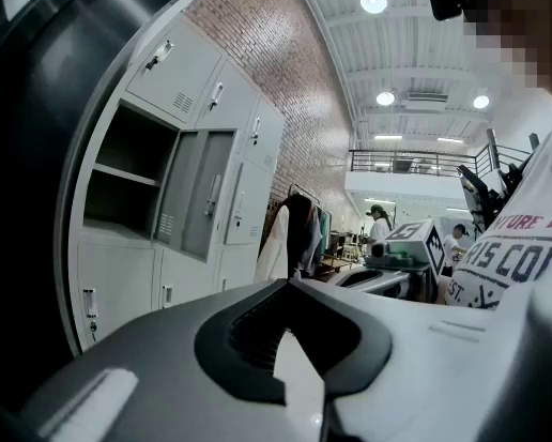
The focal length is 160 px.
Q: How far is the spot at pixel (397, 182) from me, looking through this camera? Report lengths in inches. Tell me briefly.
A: That's 174.6 inches.
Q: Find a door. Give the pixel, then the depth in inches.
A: (197, 196), 18.5 inches
